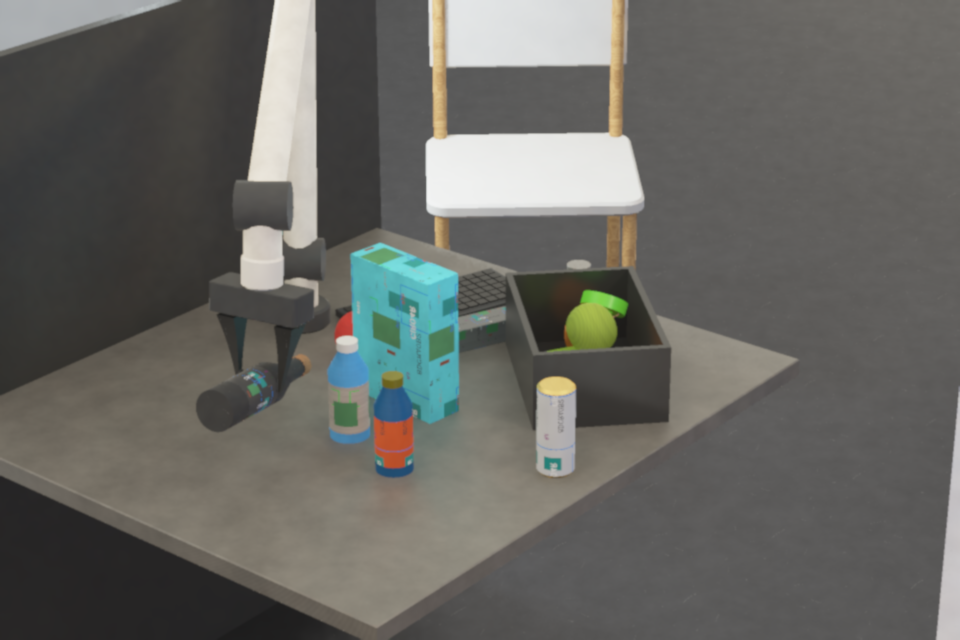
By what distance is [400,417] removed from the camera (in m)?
3.101

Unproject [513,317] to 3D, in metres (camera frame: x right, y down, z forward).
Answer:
(0.051, -0.004, 3.417)

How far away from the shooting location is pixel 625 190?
4.601m

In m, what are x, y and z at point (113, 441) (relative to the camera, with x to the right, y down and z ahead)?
(-0.525, 0.174, 3.241)

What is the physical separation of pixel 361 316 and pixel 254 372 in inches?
10.14

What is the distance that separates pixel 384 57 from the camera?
690.4cm

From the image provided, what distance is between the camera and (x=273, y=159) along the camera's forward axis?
3.104m

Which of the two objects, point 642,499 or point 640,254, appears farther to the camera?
point 640,254

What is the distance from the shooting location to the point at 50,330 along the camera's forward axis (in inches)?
134.76

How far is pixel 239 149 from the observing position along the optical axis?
3647 millimetres

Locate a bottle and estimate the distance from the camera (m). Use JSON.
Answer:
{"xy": [348, 394], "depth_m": 3.198}

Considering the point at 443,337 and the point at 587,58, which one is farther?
the point at 587,58

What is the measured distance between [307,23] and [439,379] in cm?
61.3

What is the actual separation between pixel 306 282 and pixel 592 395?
55.4cm

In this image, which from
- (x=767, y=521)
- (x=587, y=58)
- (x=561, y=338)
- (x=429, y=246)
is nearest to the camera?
(x=561, y=338)

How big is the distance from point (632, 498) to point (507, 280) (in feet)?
3.366

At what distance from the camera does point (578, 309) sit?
3.348 metres

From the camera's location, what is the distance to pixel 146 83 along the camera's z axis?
3446 mm
